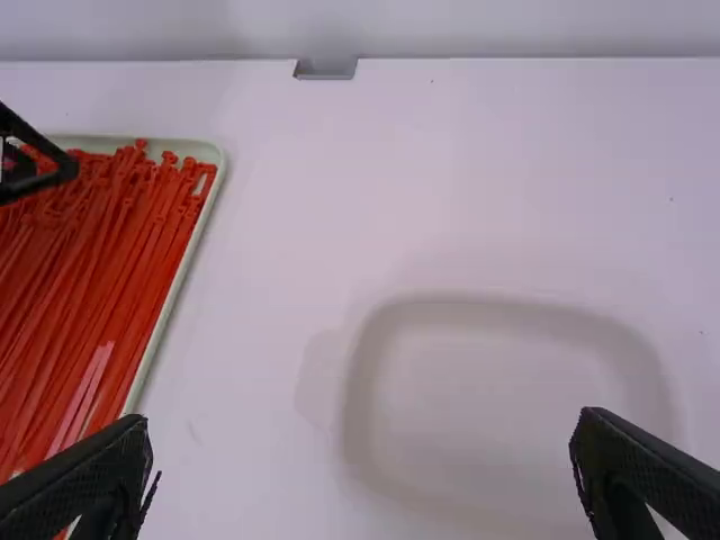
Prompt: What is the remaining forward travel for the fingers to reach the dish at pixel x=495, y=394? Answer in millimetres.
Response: Around 155 mm forward.

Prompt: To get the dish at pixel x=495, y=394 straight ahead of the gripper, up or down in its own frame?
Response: Go down.

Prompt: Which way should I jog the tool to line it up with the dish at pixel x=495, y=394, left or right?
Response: Should be right.

